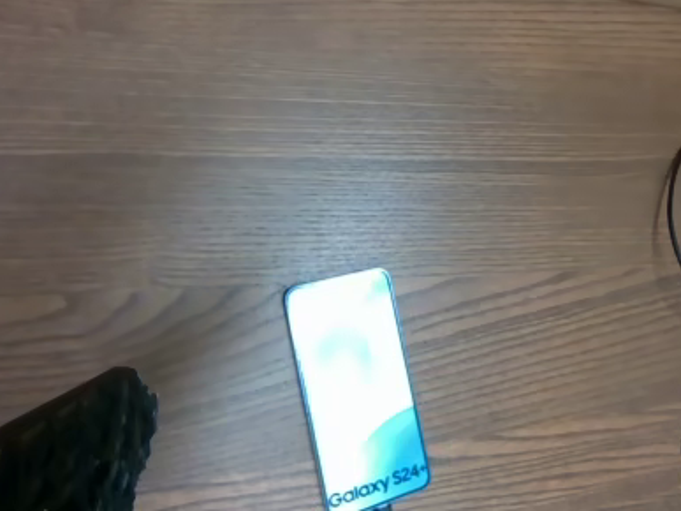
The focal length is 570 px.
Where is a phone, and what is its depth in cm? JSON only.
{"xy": [344, 325], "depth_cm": 40.0}
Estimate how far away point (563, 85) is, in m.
0.512
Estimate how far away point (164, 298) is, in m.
0.371
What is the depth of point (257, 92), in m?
0.414
